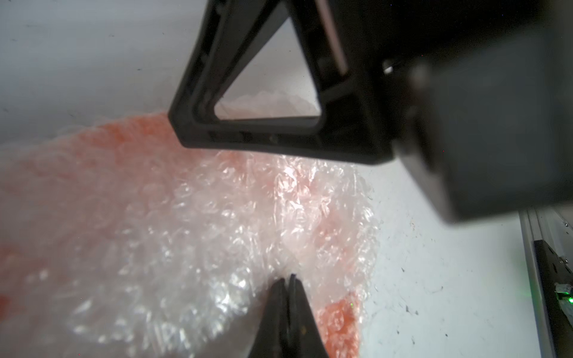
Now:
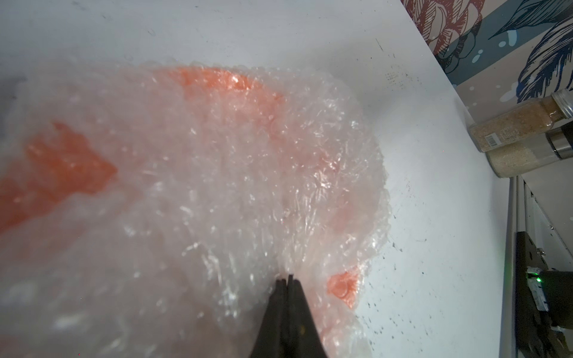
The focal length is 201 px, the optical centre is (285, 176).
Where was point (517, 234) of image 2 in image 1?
[535, 244]
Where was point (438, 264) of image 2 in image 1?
[461, 315]
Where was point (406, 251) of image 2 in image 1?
[422, 311]
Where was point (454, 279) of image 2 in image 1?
[482, 329]
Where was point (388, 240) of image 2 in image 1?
[399, 305]
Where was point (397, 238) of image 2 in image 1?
[409, 297]
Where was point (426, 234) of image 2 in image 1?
[441, 280]
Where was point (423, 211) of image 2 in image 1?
[433, 250]
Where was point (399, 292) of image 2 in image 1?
out of view
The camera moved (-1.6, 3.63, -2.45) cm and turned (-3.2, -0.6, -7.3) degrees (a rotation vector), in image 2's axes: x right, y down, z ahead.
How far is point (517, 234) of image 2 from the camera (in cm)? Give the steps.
In image 1: (535, 244)
Lens distortion: small
With the camera's turn undone = (535, 244) rotated by (3.2, 0.6, 7.3) degrees = (525, 263)
Shift in y = 263 − 234 = 29 px
Pixels from centre = 263 − 176 = 87 px
Depth = (focal length × move down − pixels from centre × move ahead) ÷ shift = (201 × 3.63 − 87 × (-2.45)) ÷ 29 = (729.63 − (-213.15)) ÷ 29 = 942.78 ÷ 29 = 32.5 cm
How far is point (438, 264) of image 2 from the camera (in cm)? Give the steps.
In image 1: (461, 315)
Lens distortion: small, but non-square pixels can throw off triangulation
Depth ≈ 19.8 cm
